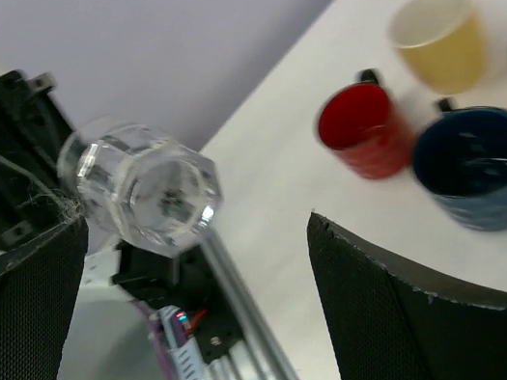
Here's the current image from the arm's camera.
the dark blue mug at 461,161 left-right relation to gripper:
right
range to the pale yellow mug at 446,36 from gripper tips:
35.3 cm
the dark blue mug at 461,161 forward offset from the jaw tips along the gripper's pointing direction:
16.2 cm
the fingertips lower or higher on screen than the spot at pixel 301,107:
lower
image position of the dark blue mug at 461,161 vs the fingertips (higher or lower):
higher
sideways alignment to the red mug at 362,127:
right by 20.7 cm
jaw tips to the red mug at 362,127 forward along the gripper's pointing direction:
26.6 cm
